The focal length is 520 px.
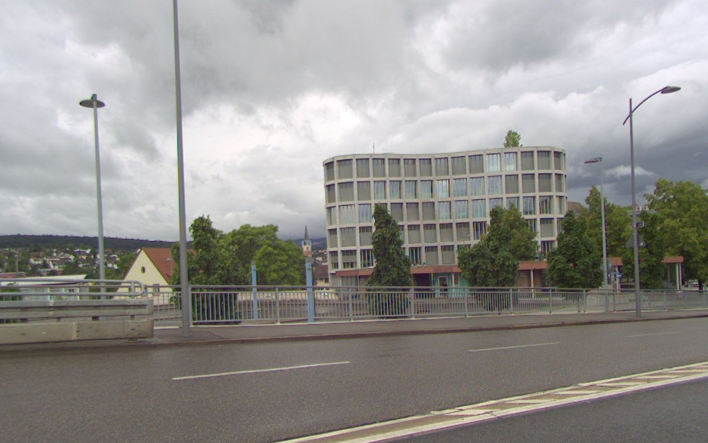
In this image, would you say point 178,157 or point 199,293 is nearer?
point 178,157

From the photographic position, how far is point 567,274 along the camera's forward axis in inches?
941

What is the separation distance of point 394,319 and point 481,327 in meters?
2.44

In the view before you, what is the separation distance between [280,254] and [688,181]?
147 ft

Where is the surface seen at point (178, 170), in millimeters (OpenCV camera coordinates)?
(-3792, -1057, 10954)

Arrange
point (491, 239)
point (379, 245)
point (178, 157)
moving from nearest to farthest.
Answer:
point (178, 157)
point (379, 245)
point (491, 239)

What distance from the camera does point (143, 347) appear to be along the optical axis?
970 cm

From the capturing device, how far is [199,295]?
13342 mm

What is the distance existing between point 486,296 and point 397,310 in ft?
18.8

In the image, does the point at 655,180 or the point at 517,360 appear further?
the point at 655,180

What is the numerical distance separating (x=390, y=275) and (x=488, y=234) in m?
5.84

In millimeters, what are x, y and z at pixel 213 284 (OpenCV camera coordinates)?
(-3798, 1621, 13545)

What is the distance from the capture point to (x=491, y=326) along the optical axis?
48.4 feet

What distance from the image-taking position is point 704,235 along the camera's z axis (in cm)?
5319

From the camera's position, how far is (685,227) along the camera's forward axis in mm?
49830

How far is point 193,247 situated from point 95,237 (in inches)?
101

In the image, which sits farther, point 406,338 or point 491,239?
point 491,239

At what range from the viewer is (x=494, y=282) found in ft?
63.5

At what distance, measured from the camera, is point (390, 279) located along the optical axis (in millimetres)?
17699

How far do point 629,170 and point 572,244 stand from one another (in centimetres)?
372

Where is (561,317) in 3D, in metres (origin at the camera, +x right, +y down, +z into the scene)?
(6.96, 3.16, 17.90)

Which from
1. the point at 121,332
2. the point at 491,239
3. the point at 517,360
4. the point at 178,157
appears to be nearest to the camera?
the point at 517,360

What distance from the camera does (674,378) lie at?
717cm
